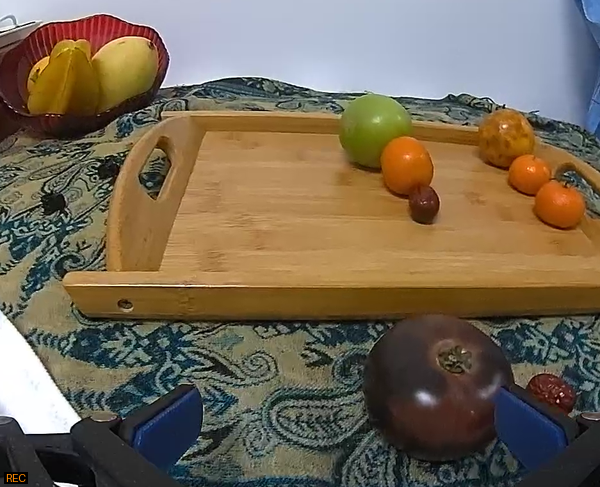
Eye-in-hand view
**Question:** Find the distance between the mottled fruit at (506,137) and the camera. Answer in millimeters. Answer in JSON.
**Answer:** {"estimate_mm": 388}

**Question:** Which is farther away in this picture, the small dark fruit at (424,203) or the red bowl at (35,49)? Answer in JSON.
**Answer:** {"estimate": "red bowl"}

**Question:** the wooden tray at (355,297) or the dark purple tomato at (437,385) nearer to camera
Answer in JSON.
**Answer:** {"estimate": "dark purple tomato"}

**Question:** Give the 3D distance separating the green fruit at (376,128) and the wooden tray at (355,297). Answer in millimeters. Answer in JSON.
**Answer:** {"estimate_mm": 169}

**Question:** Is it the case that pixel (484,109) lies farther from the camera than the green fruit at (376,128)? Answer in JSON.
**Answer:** {"estimate": true}

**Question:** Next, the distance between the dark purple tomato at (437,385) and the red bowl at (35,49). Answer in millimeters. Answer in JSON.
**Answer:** {"estimate_mm": 624}

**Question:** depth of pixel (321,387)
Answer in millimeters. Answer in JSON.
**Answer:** {"estimate_mm": 214}

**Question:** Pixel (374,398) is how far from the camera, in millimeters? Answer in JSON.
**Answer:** {"estimate_mm": 183}

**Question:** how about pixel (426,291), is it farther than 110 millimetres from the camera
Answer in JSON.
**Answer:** {"estimate": true}

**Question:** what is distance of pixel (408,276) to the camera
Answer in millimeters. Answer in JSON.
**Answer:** {"estimate_mm": 237}

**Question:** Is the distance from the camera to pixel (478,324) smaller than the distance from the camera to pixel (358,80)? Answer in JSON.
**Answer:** {"estimate": true}

